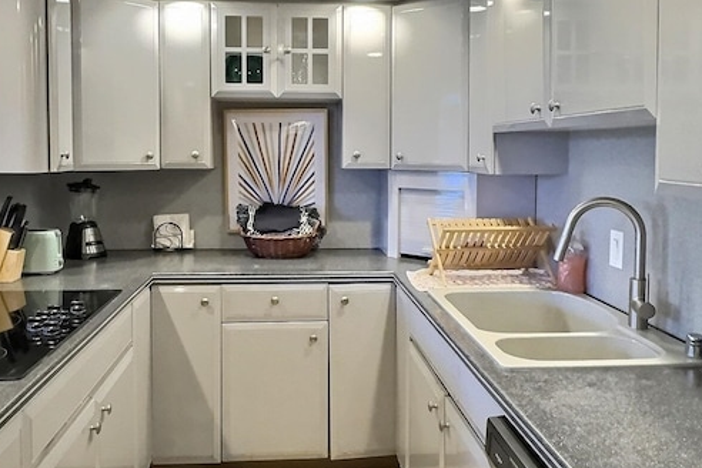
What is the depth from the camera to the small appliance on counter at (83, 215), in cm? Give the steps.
Edges: (77, 181), (86, 261)
Actual size parallel to the image plane: about 38.5 cm
Size in pixels = sqrt((86 - 77)^2 + (261 - 181)^2) = 81 px
Focal length: about 630 px
Distance from the camera = focal length * actual size / size in pixels = 630 * 38.5 / 81 = 299.4 cm
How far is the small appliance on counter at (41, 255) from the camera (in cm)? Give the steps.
Edges: (42, 229), (42, 275)
Actual size parallel to the image plane: about 19.5 cm
Size in pixels = 275 - 229 = 46 px
Distance from the camera = focal length * actual size / size in pixels = 630 * 19.5 / 46 = 267.1 cm
